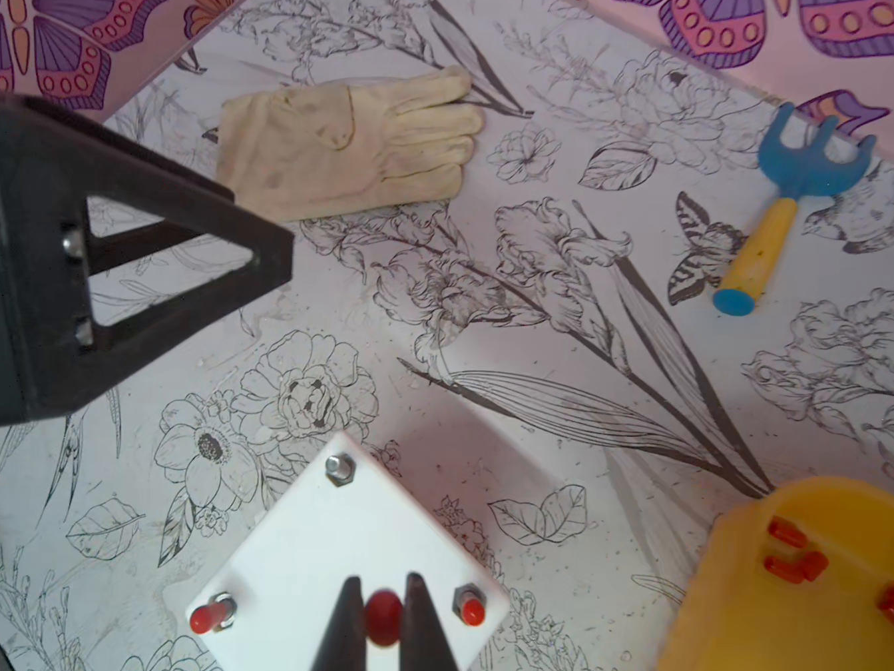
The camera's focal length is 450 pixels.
How long is the cream glove located at (333, 148) from one end to the other?
A. 56 millimetres
B. 116 millimetres
C. 240 millimetres
D. 497 millimetres
Answer:
C. 240 millimetres
